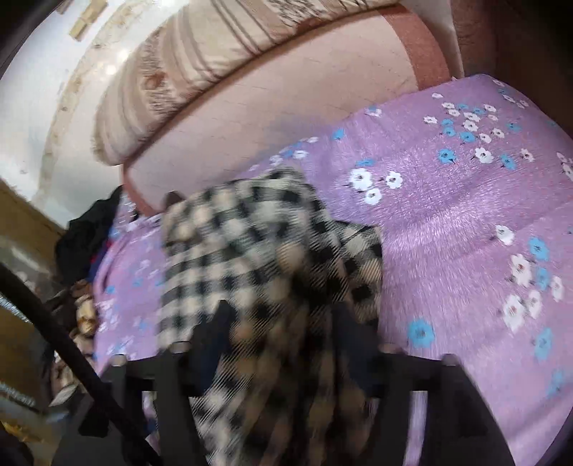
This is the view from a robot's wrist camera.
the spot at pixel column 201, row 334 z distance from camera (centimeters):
8.2
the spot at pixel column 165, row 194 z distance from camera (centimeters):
45.6
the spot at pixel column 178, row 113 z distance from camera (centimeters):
33.2
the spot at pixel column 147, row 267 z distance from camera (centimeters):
39.6
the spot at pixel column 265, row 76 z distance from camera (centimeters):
28.5
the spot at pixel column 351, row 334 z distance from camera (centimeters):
8.1
